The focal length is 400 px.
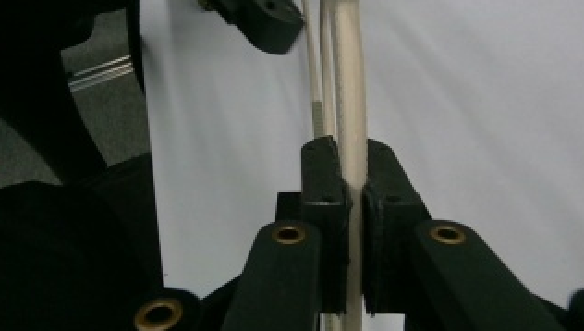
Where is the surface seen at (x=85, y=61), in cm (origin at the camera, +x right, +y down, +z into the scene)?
(-74.3, -37.5, 145.8)

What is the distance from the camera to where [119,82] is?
1376 mm

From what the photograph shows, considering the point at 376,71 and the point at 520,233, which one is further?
the point at 376,71

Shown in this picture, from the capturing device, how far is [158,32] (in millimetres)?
349

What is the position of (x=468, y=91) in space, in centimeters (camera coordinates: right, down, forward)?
(11.5, -4.8, 25.5)

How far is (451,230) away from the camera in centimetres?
7.3

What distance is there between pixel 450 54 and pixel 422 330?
0.25 m

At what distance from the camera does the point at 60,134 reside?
1.626 ft

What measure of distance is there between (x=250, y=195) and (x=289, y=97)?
0.08 metres

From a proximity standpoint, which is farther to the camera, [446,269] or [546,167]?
[546,167]

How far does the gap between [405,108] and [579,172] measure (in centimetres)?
10.3

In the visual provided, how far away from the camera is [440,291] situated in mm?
61

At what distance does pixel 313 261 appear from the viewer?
6.7cm

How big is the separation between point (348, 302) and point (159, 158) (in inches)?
8.41

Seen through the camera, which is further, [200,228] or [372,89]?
[372,89]

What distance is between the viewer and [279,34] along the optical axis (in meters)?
0.12

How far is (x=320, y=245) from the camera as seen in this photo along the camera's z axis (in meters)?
0.07

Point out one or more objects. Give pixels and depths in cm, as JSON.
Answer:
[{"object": "cream bar", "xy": [352, 63], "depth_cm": 8.2}]
